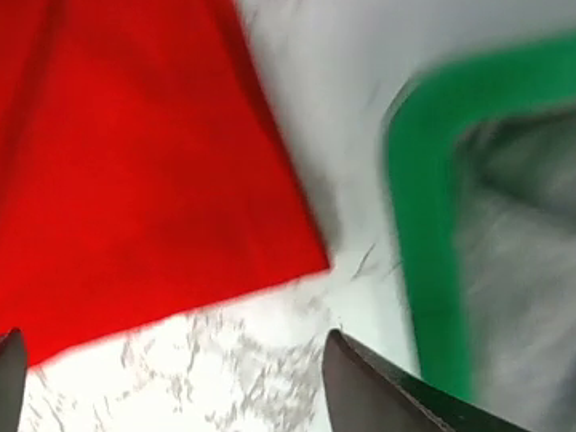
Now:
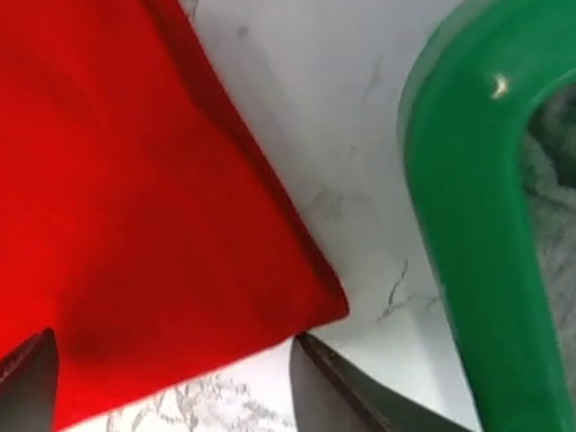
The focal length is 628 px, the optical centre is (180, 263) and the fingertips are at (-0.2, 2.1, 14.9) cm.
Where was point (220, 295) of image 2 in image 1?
[236, 242]
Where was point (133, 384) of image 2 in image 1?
[155, 310]
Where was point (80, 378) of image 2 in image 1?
[111, 304]
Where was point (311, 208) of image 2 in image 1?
[313, 189]
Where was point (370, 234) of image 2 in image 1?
[353, 212]
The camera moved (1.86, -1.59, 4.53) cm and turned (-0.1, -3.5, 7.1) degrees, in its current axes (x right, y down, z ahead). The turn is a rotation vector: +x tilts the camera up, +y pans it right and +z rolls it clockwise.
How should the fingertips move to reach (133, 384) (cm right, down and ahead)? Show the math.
Match in image 1: (155, 310)
Lens distortion: small
Corrected for the turn = (155, 310) rotated by (0.1, 3.5, -7.1) degrees = (199, 309)
Shift in y = 309 − 384 = -75 px
Pixels from centre = 309 − 263 = 46 px
Depth = (focal length × move down − pixels from centre × move ahead) / shift = (628 × (-1.59) − 46 × 4.53) / (-75) = (-998.52 − 208.38) / (-75) = -1206.9 / (-75) = 16.1 cm
Right of the camera = (x − centre x) × depth / focal length = (133 − 180) × 16.1 / 628 = -1.2 cm
Down from the camera = (y − centre y) × depth / focal length = (384 − 263) × 16.1 / 628 = 3.1 cm
From the fingertips = (right, down, depth) − fingertips = (-1.2, 3.1, 16.1) − (-0.2, 2.1, 14.9) = (-1.0, 1.0, 1.2) cm
Is that point where the fingertips would close? maybe
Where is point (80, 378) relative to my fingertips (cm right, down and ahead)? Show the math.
Match in image 1: (111, 304)
Lens distortion: small
Corrected for the turn = (111, 304) rotated by (0.1, 3.5, -7.1) degrees = (155, 309)
Shift in x = 155 − 80 = 75 px
Pixels from centre = 155 − 180 = -25 px
Depth = (focal length × move right − pixels from centre × move ahead) / shift = (628 × 1.86 − (-25) × 4.53) / 75 = (1168.08 − (-113.25)) / 75 = 1281.33 / 75 = 17.1 cm
Right of the camera = (x − centre x) × depth / focal length = (80 − 180) × 17.1 / 628 = -2.7 cm
Down from the camera = (y − centre y) × depth / focal length = (378 − 263) × 17.1 / 628 = 3.1 cm
From the fingertips = (right, down, depth) − fingertips = (-2.7, 3.1, 17.1) − (-0.2, 2.1, 14.9) = (-2.5, 1.0, 2.2) cm
Is that point where the fingertips would close? no
